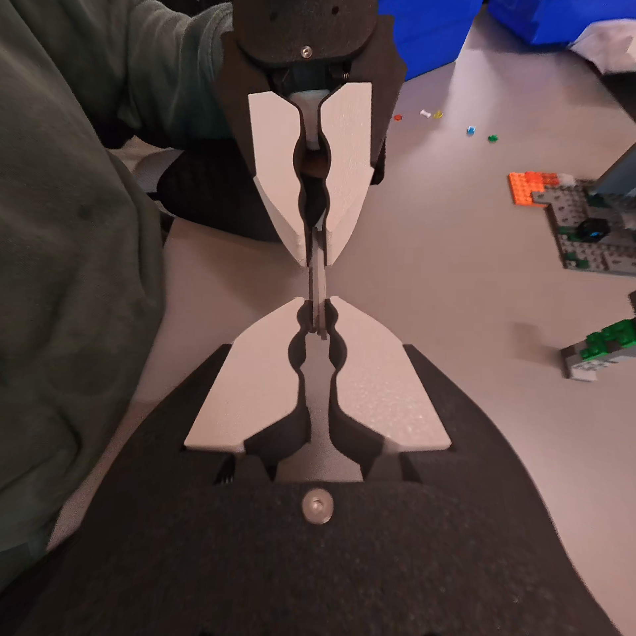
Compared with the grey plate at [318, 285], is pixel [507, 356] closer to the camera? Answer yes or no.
no
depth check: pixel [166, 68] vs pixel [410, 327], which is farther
pixel [166, 68]
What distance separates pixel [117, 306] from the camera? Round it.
0.20 metres
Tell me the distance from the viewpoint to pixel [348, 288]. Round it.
0.24 metres
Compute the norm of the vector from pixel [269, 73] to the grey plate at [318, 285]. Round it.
0.12 metres
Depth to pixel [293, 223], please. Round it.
0.15 metres
